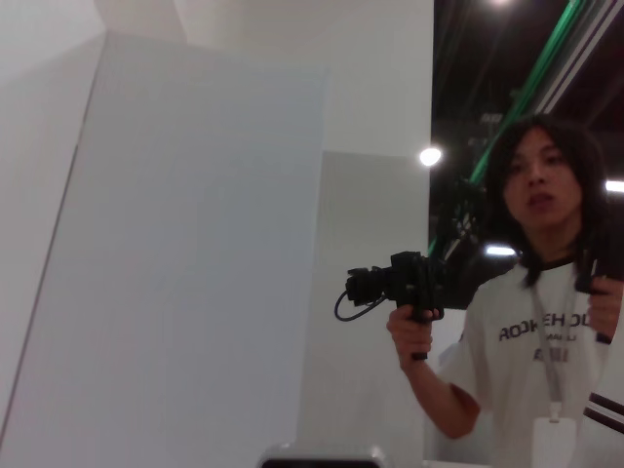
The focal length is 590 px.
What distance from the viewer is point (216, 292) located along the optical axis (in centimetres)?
87.0

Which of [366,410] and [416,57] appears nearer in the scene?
[366,410]

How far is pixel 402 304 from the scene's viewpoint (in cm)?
93.4

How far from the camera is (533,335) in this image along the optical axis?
1.01m

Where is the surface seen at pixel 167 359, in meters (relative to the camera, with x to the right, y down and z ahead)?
(-0.191, 0.170, 0.827)

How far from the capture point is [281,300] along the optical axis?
879mm

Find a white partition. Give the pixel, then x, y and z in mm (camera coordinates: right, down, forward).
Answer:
(195, 272), at (-162, 53, 877)

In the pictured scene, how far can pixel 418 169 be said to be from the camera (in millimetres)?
2072

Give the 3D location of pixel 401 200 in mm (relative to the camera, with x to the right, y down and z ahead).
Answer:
(326, -123, 2018)

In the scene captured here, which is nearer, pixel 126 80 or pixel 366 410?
pixel 126 80

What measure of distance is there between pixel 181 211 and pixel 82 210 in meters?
0.14

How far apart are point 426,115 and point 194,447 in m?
1.66

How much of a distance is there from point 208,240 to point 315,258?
1.04m

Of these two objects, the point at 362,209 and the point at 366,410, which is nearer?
the point at 366,410

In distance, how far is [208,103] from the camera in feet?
3.23

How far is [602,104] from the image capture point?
11.924ft

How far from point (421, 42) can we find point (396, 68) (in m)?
0.17

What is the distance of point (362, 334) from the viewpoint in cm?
181.1
